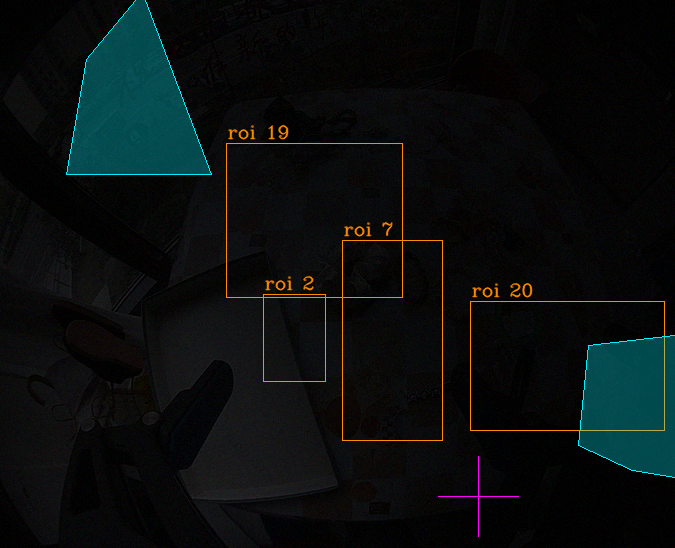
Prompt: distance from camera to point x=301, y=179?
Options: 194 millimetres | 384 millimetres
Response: 384 millimetres

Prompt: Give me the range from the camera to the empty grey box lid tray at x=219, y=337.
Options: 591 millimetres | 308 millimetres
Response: 308 millimetres

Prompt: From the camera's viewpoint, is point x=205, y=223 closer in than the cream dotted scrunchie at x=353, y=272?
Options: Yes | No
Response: No

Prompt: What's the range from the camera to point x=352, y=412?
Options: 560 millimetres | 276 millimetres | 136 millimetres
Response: 276 millimetres

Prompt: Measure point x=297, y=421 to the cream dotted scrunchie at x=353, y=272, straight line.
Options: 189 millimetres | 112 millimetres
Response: 189 millimetres

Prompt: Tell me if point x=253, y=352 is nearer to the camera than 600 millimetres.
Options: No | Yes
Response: Yes

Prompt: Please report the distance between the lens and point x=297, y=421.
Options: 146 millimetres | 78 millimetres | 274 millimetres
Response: 274 millimetres

